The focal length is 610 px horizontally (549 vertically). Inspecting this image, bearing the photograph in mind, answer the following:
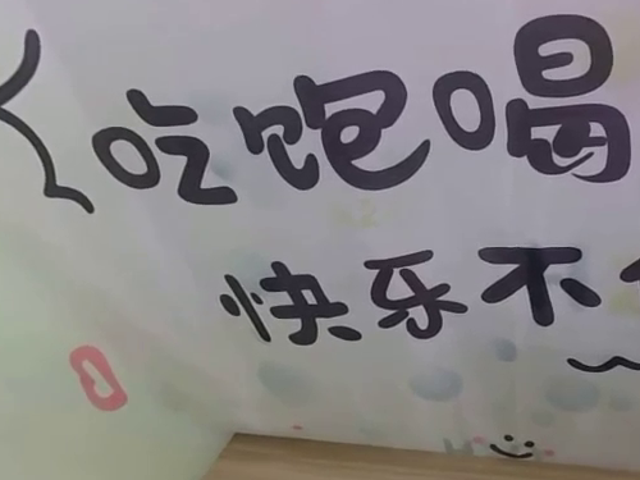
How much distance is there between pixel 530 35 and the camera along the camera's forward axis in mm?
424

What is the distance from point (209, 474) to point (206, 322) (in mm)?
254

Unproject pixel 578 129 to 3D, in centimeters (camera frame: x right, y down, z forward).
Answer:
(19.0, -9.4, 43.8)

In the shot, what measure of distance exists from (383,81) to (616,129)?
179mm

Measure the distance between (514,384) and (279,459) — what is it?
0.341 m

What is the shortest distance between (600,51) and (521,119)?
0.255ft

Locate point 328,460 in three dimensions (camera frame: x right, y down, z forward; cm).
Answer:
(0.8, 30.7, 76.9)

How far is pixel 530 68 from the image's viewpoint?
434 mm

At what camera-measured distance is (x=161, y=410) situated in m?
0.732

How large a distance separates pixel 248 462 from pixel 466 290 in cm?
41.5

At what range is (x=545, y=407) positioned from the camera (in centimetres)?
62.8

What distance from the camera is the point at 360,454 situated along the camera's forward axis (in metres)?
0.766

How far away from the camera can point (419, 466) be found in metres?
0.721

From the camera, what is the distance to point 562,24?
0.409m

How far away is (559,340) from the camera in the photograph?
556 mm

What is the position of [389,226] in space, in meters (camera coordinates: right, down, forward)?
(0.061, -0.014, 0.548)

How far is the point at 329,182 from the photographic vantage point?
532mm
